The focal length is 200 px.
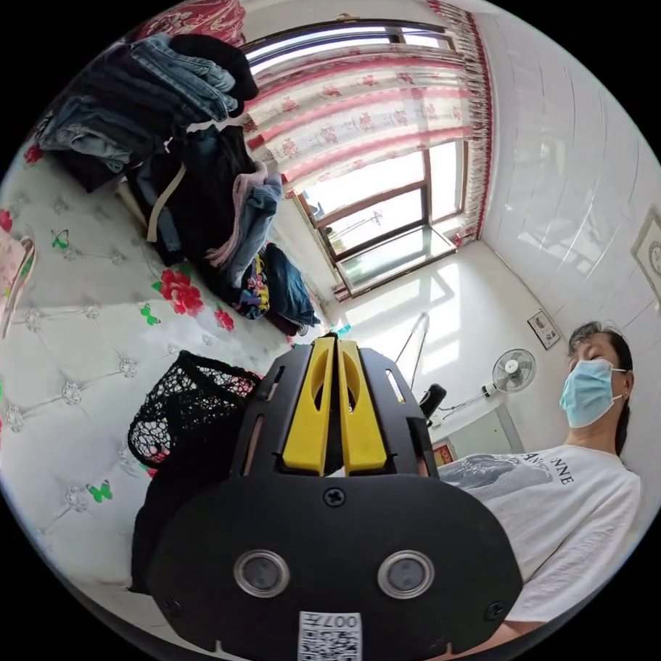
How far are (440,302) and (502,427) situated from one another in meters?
1.883

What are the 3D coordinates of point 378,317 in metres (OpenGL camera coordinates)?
(0.684, 0.192, -2.873)

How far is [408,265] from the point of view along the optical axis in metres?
2.864

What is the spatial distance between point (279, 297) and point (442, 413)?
2.273 meters

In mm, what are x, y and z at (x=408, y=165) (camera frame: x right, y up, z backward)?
(945, 2062, -1959)

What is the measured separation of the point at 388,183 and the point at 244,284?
243.7 centimetres

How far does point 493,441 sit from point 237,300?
294.1 cm

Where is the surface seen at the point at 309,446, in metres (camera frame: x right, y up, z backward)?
(-0.008, -0.040, -0.064)

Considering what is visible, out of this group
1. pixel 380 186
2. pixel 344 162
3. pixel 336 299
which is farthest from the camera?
pixel 336 299

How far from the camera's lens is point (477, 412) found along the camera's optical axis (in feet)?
6.446

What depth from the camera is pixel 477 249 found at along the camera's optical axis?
273.2 cm

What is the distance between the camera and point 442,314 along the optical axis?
256.5cm

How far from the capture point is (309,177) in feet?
5.297

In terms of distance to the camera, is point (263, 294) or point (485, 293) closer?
point (263, 294)

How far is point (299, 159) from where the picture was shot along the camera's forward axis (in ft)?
4.953

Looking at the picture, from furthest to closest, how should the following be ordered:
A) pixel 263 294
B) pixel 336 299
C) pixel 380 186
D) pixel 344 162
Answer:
1. pixel 336 299
2. pixel 380 186
3. pixel 344 162
4. pixel 263 294

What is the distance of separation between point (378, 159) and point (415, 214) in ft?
4.308

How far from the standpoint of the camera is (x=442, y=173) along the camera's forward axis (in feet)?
6.851

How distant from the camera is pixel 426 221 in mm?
2726

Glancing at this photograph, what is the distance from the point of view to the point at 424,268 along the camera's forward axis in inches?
114.19

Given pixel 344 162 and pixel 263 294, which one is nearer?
pixel 263 294

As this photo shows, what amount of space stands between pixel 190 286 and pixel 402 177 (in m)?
2.733

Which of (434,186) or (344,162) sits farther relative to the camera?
(434,186)
